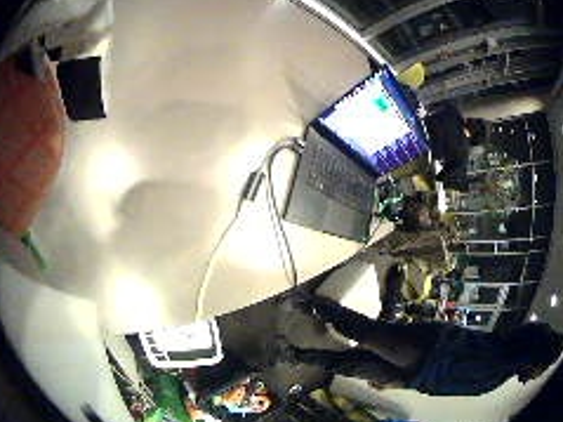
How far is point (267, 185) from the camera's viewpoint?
0.364 m

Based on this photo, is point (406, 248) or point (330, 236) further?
point (406, 248)

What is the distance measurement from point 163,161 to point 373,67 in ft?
10.813

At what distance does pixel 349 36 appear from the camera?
4.138ft

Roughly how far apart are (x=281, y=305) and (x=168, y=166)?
1199 millimetres

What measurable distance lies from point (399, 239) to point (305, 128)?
125.0 cm

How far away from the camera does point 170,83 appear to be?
23.8 cm

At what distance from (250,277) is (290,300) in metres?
1.032

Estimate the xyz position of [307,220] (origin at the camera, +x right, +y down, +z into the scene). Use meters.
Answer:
(0.060, 0.022, 0.409)

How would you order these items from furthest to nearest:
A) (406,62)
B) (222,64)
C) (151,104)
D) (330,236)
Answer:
(406,62) > (330,236) > (222,64) > (151,104)

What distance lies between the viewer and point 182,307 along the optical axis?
0.270 meters

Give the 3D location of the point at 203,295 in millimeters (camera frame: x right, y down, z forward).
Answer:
(-139, 155, 292)

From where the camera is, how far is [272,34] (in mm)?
348

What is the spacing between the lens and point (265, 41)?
33.8cm

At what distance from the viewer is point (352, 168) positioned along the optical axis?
50.8 cm

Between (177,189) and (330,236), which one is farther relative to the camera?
(330,236)

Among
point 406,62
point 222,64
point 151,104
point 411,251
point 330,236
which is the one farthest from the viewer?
point 406,62

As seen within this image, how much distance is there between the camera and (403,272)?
201.5cm

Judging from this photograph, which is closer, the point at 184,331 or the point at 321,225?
the point at 321,225

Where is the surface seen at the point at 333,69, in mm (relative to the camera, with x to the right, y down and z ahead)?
(184, -500, 492)

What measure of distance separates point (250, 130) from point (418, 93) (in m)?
4.205

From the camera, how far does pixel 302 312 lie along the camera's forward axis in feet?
4.226

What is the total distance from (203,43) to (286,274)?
0.547m
